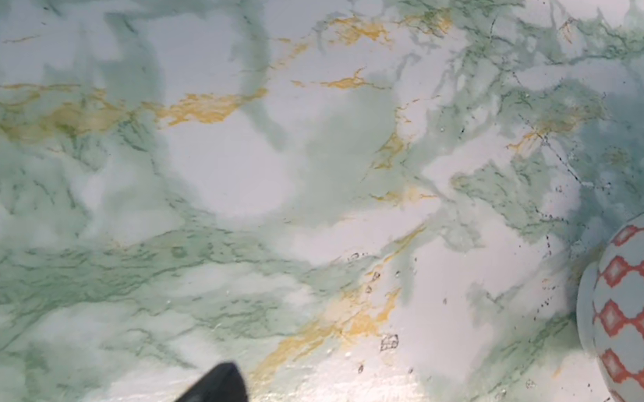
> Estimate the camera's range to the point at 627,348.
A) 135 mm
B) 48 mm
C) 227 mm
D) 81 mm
C
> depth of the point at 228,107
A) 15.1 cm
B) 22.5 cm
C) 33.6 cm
B
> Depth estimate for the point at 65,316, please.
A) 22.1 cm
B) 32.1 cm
A
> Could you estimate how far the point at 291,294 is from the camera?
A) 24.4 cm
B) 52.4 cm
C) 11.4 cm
A
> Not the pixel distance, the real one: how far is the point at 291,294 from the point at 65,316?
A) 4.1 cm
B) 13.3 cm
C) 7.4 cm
C
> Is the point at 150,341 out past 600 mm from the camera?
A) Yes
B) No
B
